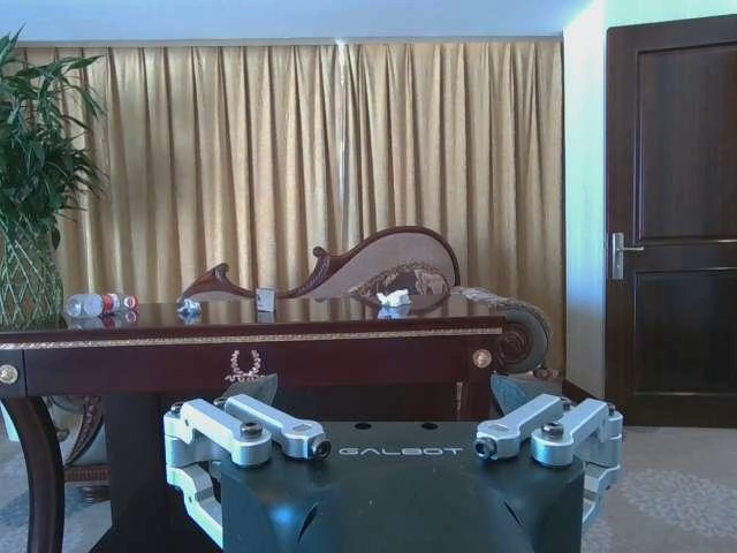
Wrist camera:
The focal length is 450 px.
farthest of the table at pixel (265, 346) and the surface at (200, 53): The surface at (200, 53).
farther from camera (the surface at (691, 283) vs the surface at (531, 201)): The surface at (531, 201).
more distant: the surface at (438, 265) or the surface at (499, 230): The surface at (499, 230).
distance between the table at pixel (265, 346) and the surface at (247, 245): 2.19 meters.
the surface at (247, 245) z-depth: 3.09 meters.
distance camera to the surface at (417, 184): 3.14 meters.
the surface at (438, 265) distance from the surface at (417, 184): 0.83 meters.
